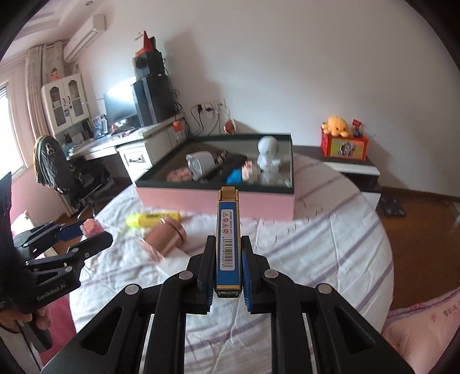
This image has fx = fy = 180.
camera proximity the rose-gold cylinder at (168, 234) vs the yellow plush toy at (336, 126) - the rose-gold cylinder
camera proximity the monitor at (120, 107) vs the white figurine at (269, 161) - the white figurine
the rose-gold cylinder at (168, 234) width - 4.2 centimeters
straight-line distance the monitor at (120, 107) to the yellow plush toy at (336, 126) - 180.0 centimeters
